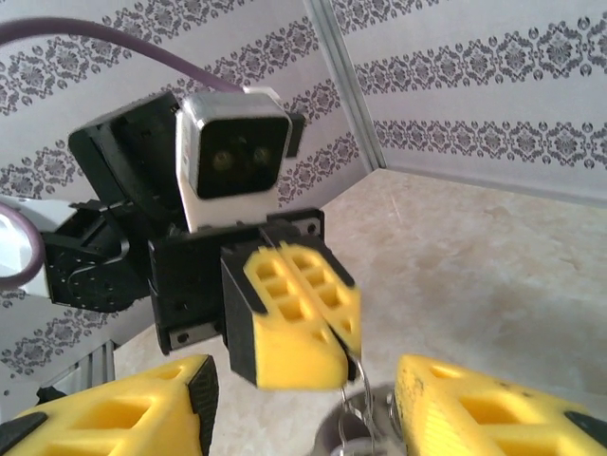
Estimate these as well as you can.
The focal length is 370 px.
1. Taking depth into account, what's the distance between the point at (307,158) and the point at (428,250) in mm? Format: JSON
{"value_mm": 400}
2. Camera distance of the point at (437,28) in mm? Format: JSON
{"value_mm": 605}
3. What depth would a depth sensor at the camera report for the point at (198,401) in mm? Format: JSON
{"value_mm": 80}
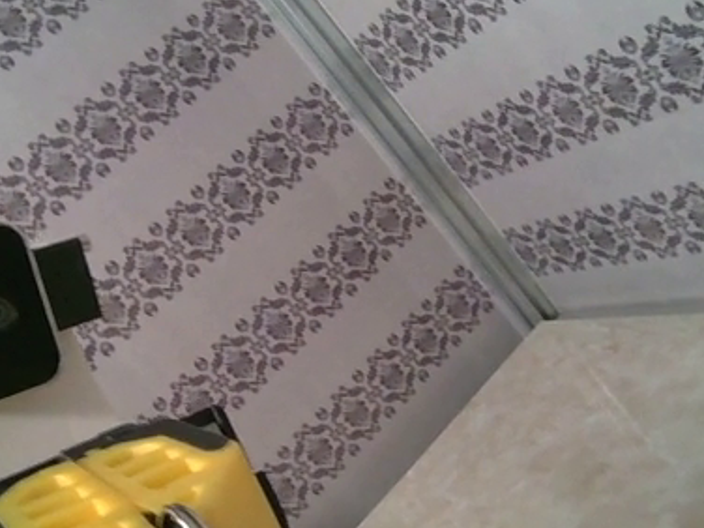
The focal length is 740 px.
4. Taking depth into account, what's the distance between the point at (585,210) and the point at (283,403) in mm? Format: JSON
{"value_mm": 363}
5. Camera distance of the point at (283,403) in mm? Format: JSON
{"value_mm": 788}
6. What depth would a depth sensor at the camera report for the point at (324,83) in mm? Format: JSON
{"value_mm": 845}
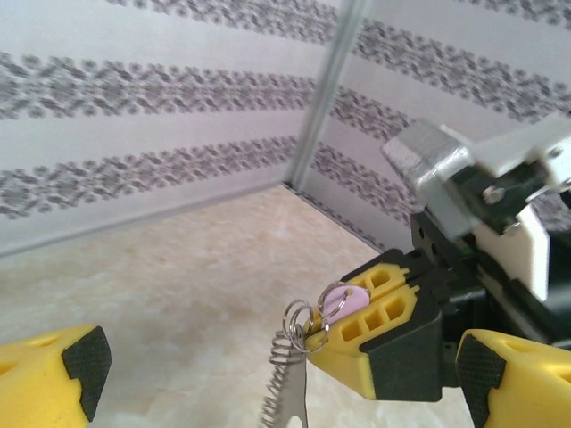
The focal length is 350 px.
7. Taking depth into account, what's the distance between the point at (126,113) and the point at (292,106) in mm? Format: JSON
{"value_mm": 366}
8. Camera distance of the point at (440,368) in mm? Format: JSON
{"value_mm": 162}
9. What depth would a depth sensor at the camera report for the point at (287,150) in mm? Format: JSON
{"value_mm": 820}
